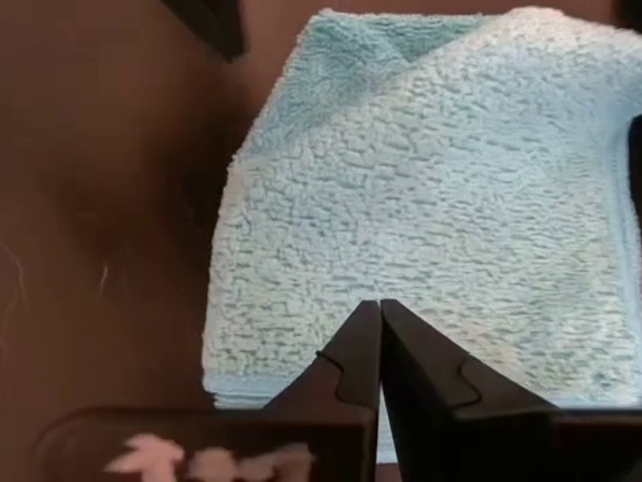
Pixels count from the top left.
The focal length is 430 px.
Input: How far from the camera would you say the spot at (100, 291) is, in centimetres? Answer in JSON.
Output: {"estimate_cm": 15.1}
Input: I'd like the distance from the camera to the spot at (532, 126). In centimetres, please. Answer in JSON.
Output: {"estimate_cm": 14.6}
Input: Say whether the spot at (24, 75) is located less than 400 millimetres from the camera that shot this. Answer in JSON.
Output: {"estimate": true}
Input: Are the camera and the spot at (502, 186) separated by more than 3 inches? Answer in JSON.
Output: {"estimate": true}
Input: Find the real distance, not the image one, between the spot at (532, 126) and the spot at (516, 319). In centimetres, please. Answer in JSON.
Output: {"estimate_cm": 6.6}
